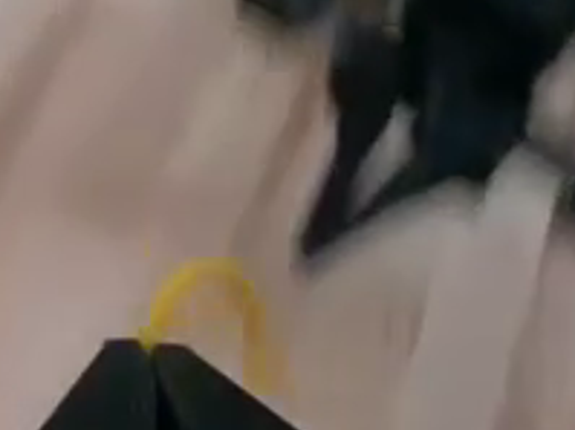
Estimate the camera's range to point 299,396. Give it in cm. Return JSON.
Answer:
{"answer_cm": 40.9}
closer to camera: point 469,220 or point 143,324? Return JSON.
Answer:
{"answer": "point 143,324"}
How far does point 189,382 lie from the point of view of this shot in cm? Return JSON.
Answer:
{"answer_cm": 9.3}
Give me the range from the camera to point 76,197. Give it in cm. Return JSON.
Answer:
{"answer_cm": 44.0}
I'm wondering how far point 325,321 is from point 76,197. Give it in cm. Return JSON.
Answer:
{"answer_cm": 12.9}
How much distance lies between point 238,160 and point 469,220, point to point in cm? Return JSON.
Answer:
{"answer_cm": 11.8}
